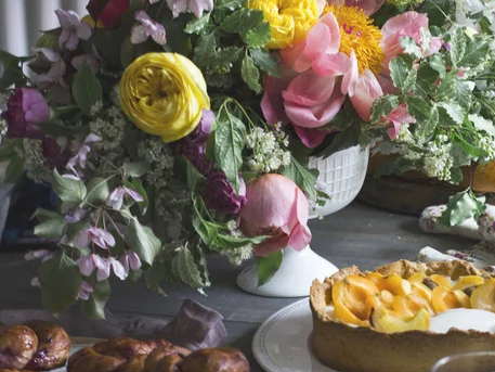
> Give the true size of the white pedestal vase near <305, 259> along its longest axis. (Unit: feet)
around 0.6 ft
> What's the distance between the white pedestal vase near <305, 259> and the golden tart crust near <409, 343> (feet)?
around 1.0 ft
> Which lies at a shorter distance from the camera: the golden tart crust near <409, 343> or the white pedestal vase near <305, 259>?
the golden tart crust
